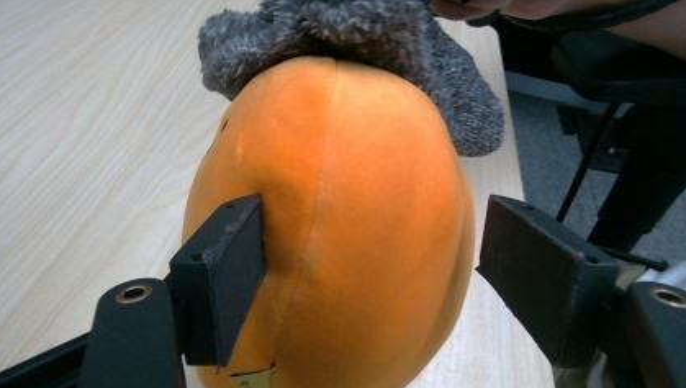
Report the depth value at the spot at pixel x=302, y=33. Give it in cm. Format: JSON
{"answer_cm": 11.7}
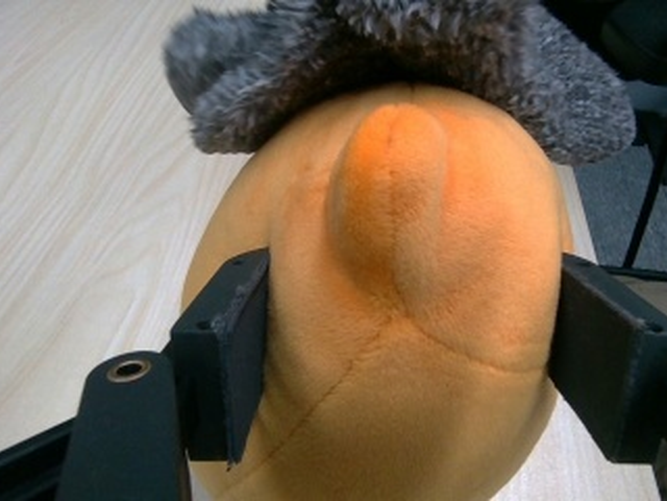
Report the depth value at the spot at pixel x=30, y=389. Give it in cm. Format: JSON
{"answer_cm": 20.4}
